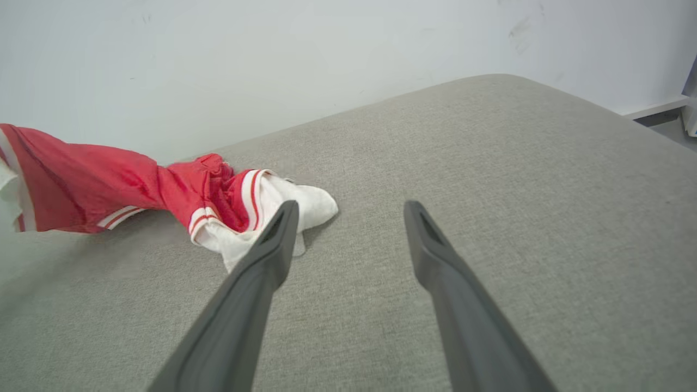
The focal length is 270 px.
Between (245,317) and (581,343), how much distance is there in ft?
0.598

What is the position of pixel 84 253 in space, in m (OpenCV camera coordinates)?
(-0.325, 0.075, 0.317)

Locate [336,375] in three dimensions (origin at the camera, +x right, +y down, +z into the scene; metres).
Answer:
(-0.007, 0.112, 0.162)

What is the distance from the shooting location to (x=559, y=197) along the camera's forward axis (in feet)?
0.695

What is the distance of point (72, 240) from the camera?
35.5 centimetres

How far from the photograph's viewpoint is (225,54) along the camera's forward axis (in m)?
0.565

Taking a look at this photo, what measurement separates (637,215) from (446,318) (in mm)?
220

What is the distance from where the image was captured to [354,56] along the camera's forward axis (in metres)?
0.581

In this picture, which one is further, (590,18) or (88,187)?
(590,18)

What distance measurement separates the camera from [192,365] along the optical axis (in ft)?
0.179

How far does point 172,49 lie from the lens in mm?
554

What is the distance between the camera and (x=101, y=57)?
1.821 ft

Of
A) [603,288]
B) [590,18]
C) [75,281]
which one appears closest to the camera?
[603,288]

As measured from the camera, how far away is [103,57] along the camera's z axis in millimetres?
554

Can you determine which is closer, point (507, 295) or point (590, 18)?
point (507, 295)

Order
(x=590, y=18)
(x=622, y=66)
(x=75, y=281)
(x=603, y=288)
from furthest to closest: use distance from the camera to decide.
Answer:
(x=622, y=66)
(x=590, y=18)
(x=75, y=281)
(x=603, y=288)

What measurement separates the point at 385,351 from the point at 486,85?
414 millimetres

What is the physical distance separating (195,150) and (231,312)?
0.730 m

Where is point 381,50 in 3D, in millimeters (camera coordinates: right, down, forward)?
(75, -309, 578)

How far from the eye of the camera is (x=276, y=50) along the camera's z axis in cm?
56.6

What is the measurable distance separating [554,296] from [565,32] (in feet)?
2.264

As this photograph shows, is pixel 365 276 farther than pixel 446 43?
No

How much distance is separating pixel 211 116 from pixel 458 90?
21.58 inches
